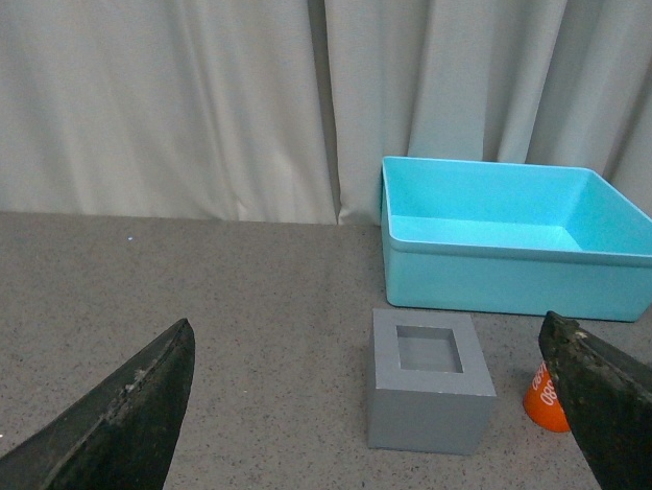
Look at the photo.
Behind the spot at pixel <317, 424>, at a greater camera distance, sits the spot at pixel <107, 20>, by 15.7 cm.
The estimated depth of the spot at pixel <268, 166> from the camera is 62.7 cm.
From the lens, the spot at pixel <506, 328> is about 48.4 cm away.
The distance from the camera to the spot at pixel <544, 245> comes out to 62.8 cm.
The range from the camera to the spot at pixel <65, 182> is 65.2 cm.
